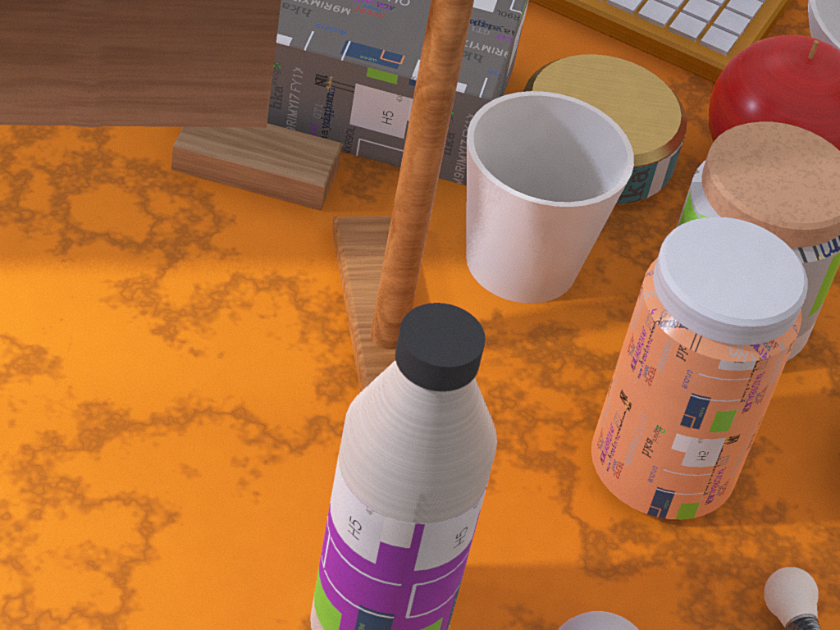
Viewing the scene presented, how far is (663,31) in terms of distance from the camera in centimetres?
108.9

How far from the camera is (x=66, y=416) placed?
0.866m

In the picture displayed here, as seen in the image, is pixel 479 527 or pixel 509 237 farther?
pixel 509 237

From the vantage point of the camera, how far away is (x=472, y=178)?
91.2 cm

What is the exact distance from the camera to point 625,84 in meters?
1.020

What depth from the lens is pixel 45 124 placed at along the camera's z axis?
0.801m

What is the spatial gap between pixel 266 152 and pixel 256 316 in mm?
95

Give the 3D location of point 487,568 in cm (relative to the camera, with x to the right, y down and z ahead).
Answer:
(2.9, 10.7, 84.3)

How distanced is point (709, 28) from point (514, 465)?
13.08 inches

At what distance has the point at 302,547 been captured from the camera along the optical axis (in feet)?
2.744

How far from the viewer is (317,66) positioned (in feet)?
3.185

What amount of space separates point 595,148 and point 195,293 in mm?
201

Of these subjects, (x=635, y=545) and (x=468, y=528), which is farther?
(x=635, y=545)

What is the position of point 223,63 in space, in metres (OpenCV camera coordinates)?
(-0.078, -0.100, 0.790)

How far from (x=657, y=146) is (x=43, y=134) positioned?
0.305 metres

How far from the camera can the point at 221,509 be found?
84.4 cm

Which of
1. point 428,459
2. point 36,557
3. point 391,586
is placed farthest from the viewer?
point 36,557
